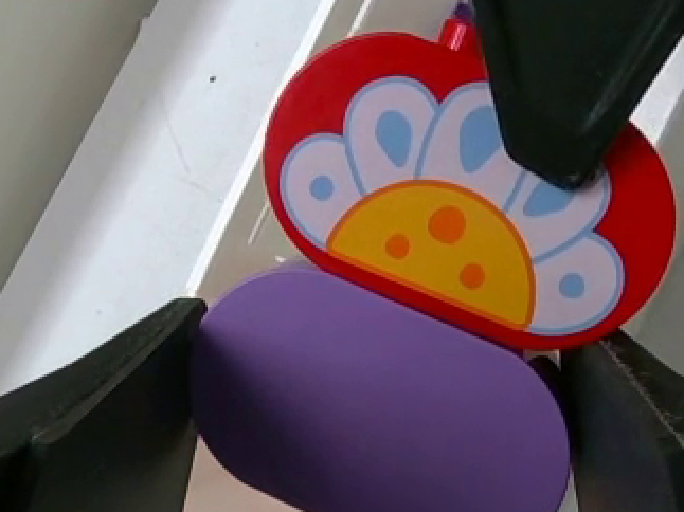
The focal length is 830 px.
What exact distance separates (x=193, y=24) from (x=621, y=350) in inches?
16.96

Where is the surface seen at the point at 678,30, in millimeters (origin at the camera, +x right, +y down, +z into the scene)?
(42, -28, 100)

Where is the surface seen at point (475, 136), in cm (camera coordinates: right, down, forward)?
(1.9, -1.7, 11.8)

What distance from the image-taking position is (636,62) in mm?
102

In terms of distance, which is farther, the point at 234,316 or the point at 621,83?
the point at 234,316

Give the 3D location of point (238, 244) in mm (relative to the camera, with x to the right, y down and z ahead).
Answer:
(-40, -5, 328)

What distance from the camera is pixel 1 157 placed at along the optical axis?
0.535 metres

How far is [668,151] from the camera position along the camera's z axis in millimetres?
242

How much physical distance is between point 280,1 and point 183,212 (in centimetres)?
13.0

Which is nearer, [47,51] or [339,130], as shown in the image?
[339,130]

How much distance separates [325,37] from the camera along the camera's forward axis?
31.4cm

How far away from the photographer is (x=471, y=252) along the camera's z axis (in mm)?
122

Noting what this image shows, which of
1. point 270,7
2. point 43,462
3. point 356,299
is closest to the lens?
point 43,462

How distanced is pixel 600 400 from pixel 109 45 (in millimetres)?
491

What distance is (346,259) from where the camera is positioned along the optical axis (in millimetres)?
127

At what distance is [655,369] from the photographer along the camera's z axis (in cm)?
10.7

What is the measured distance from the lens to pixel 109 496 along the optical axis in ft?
0.345

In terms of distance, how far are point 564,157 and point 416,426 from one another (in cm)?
4.7

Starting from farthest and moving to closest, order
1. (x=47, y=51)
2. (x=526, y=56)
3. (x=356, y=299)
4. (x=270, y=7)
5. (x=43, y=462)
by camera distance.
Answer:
1. (x=47, y=51)
2. (x=270, y=7)
3. (x=356, y=299)
4. (x=526, y=56)
5. (x=43, y=462)

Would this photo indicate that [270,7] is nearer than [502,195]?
No

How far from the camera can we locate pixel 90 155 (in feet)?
1.750

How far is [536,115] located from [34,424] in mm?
72

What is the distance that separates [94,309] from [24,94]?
140 millimetres
